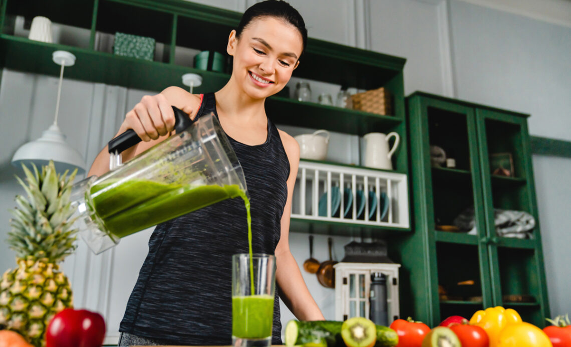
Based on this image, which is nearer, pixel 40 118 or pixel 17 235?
pixel 17 235

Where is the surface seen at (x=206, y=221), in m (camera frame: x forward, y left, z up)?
(1.04, 0.19, -0.11)

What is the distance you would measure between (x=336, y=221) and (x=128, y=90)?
1.36 metres

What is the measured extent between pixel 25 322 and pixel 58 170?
1.79m

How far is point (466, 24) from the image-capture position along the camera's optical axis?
3619 millimetres

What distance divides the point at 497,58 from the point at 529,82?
0.35m

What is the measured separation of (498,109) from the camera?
9.68ft

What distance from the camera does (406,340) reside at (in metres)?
0.77

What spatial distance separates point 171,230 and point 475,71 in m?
3.23

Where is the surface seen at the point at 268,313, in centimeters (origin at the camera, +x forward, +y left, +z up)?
(64, 3, -20)

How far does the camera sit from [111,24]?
93.6 inches

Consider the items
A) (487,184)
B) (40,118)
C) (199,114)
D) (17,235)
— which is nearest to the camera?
(17,235)

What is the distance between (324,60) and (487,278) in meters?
1.63

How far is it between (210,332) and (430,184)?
197cm

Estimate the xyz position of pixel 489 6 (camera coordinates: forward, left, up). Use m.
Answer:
(3.77, -1.74, 1.44)

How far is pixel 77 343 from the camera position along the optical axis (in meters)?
0.53

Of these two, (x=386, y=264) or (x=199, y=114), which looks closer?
(x=199, y=114)

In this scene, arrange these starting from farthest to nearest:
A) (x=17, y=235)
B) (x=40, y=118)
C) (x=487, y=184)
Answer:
(x=487, y=184), (x=40, y=118), (x=17, y=235)

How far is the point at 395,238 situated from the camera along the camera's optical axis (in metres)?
2.76

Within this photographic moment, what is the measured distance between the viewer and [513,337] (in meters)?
0.66

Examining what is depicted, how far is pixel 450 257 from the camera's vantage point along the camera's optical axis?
2.89 m

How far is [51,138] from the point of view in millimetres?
2012

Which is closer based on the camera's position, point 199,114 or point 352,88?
point 199,114
